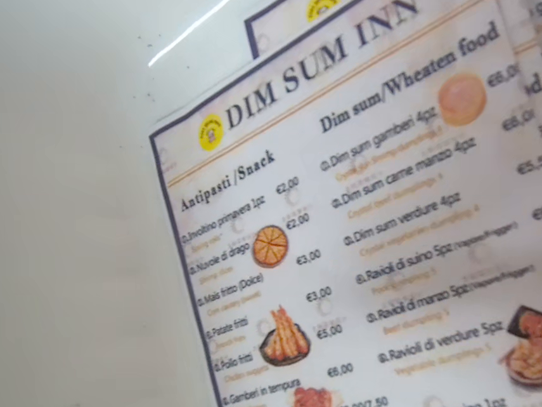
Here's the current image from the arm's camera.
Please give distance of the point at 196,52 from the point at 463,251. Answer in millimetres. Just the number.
129
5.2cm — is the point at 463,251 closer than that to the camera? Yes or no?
No.
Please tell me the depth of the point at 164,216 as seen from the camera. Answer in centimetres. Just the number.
20
